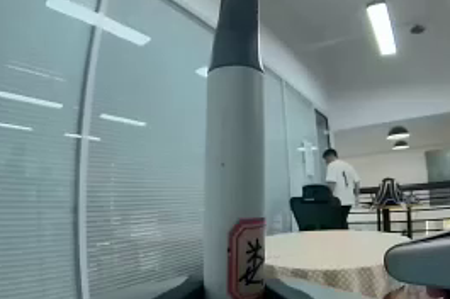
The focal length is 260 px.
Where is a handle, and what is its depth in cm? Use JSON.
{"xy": [233, 216], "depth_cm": 8.9}
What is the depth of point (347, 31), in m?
3.382
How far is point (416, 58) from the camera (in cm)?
358.2
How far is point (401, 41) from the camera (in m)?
3.465
